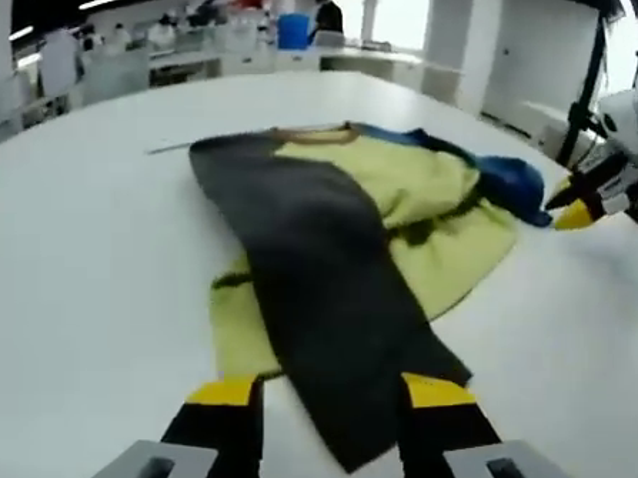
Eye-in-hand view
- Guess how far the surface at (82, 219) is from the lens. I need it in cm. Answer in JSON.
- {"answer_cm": 23.8}
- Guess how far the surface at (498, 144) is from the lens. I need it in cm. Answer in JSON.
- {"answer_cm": 50.9}
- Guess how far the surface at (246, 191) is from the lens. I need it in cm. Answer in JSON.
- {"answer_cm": 21.0}
